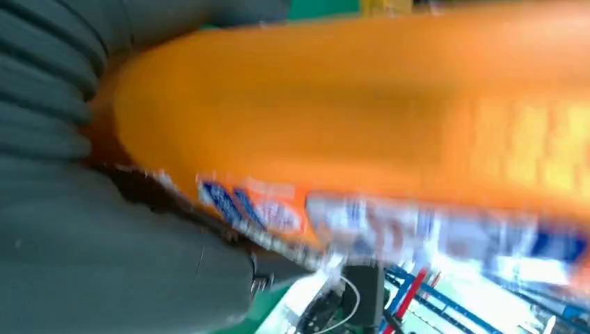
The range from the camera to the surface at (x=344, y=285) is 95.2 centimetres.
